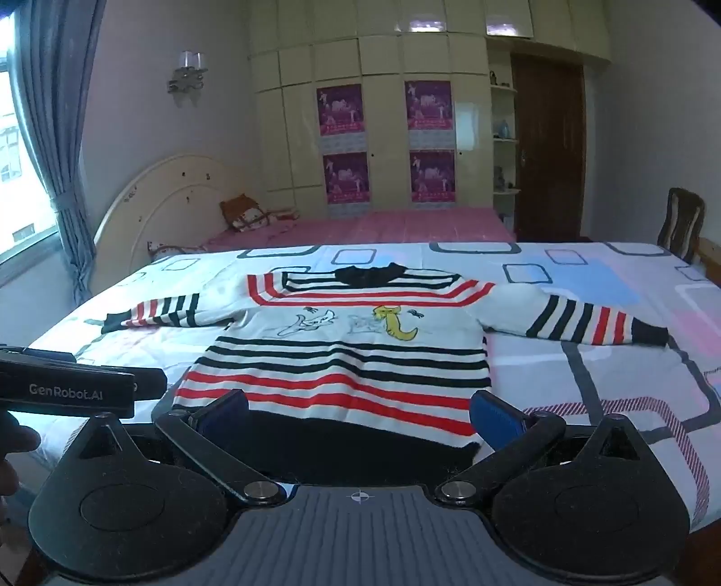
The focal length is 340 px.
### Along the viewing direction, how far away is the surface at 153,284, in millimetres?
702

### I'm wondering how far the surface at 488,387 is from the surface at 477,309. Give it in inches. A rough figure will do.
6

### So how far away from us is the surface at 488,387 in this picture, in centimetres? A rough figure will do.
33

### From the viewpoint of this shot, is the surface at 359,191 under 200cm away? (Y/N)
N

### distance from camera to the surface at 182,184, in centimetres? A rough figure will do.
167

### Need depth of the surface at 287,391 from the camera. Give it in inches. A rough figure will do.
14

